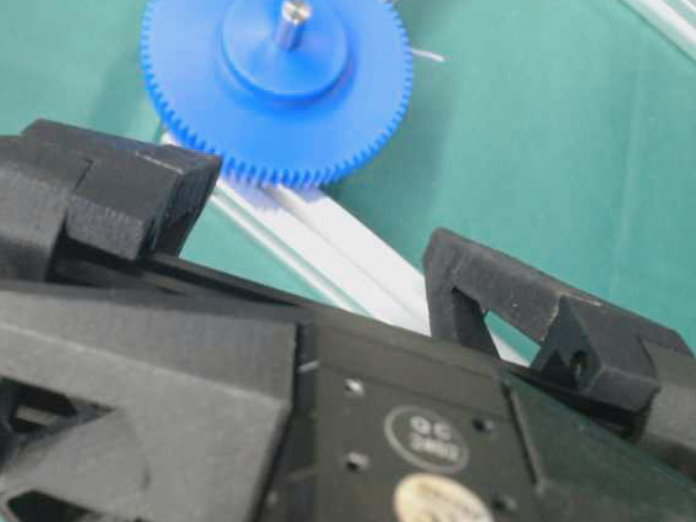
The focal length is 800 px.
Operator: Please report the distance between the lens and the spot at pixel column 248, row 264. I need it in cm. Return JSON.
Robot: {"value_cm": 34.6}
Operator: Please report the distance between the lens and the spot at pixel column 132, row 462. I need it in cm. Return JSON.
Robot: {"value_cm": 9.1}
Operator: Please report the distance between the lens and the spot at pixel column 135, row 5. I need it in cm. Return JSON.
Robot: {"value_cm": 37.1}
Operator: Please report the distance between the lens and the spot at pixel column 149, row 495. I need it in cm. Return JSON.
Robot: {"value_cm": 9.0}
